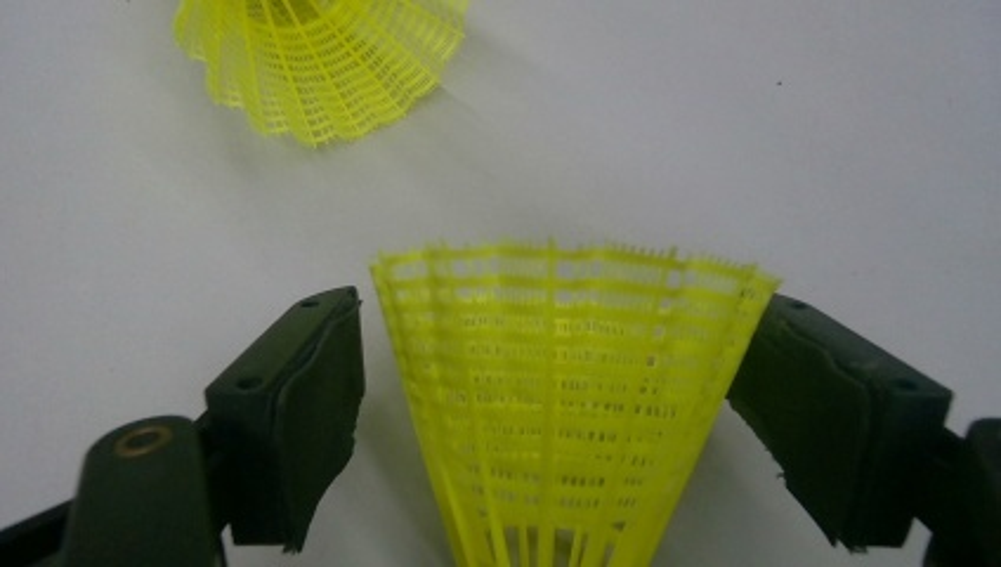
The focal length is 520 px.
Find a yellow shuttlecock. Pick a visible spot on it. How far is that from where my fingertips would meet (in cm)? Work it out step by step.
Where the fingertips would meet: pixel (540, 313), depth ≈ 11.2 cm
Yellow shuttlecock: pixel (324, 64), depth ≈ 13.4 cm
Ahead = object depth − fingertip depth = 13.4 − 11.2 = 2.2 cm
Right of the fingertips ≈ -5.5 cm
Down from the fingertips ≈ -6.4 cm
Total distance = √(ahead² + right² + down²) = √(2.2² + (-5.5)² + (-6.4)²) = 8.7 cm
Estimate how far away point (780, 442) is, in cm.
7.8
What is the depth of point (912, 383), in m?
0.061
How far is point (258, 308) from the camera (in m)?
0.113
